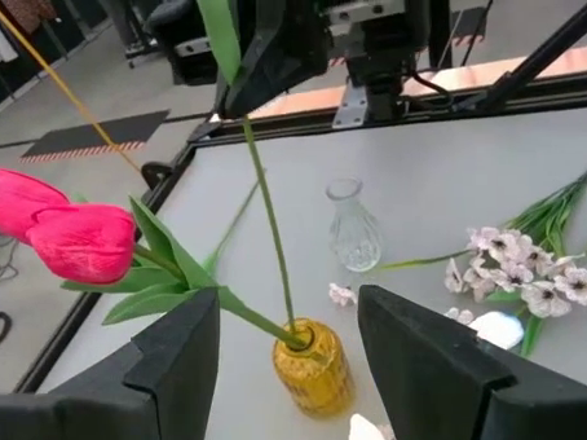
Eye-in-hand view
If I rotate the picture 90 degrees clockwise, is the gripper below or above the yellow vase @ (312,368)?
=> Above
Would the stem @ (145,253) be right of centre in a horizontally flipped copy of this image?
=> Yes
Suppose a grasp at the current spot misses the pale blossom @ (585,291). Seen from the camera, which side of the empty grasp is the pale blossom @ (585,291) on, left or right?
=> Right
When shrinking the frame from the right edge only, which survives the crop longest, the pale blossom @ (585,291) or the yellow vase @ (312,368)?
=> The yellow vase
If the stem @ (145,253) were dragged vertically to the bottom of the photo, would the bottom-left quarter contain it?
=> Yes
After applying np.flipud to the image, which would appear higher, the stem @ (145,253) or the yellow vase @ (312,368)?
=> The yellow vase
